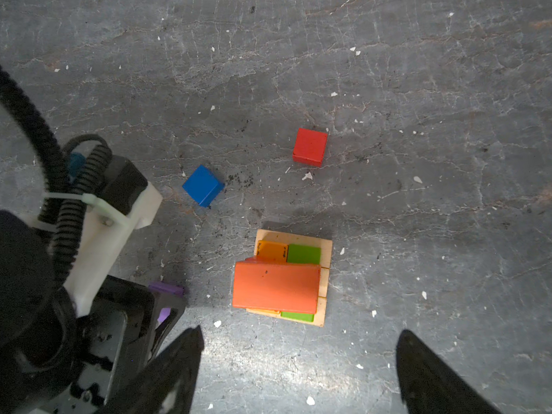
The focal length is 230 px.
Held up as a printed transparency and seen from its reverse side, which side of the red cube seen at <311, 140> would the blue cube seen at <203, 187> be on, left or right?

Right

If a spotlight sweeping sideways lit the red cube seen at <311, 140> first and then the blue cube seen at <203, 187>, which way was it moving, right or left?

Left

